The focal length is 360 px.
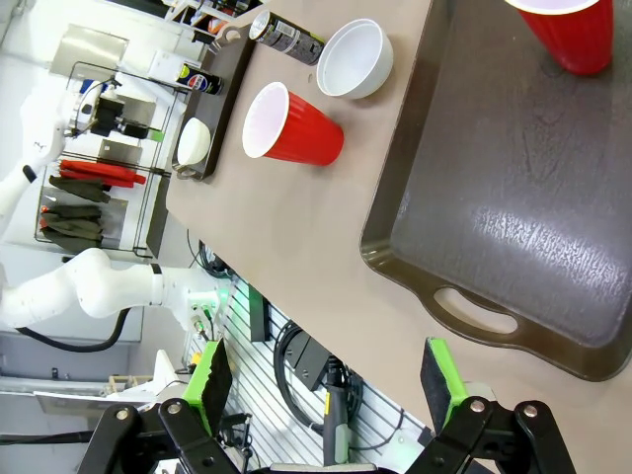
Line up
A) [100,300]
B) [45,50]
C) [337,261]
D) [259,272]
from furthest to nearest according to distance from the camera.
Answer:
1. [45,50]
2. [100,300]
3. [259,272]
4. [337,261]

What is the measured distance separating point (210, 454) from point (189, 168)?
0.860 meters

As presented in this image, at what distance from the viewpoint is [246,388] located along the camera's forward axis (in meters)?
0.844

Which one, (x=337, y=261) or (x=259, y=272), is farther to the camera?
(x=259, y=272)

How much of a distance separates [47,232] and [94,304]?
10.979 ft

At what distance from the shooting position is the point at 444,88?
347 millimetres

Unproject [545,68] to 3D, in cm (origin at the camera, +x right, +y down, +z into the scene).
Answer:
(21.0, -16.5, 26.0)

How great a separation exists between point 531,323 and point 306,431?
554 millimetres

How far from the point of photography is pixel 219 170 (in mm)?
754

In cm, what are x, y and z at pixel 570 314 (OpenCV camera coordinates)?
(20.0, 5.6, 23.5)

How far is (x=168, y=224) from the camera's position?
3596 millimetres

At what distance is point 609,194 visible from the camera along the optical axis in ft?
0.711

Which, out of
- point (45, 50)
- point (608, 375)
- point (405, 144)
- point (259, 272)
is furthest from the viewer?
point (45, 50)

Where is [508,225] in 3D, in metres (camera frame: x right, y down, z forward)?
(0.165, -0.017, 0.286)

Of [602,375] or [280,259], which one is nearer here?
[602,375]

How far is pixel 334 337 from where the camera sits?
437 millimetres

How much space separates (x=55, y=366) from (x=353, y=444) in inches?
179.73

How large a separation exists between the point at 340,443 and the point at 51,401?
77.6 cm

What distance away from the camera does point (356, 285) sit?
16.49 inches

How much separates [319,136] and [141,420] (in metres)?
0.390

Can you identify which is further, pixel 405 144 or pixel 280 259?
pixel 280 259

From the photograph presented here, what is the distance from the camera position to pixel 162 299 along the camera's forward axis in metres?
0.876

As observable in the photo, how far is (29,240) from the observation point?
2.996 metres
